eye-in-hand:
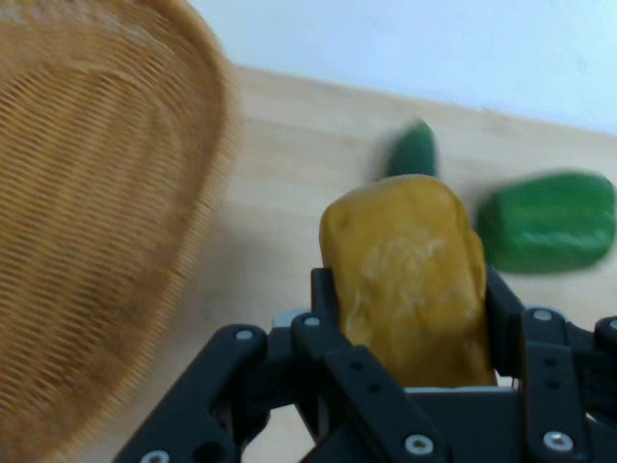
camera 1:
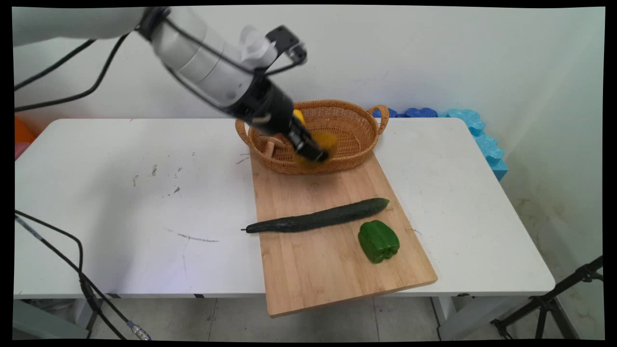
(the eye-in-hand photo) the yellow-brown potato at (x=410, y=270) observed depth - 17 cm
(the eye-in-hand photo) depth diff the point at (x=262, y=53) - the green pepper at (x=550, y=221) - 10 cm
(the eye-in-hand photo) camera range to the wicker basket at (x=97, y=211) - 40 cm
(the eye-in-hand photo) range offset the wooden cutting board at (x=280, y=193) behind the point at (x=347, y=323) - 28 cm
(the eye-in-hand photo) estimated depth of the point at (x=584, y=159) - 48 cm
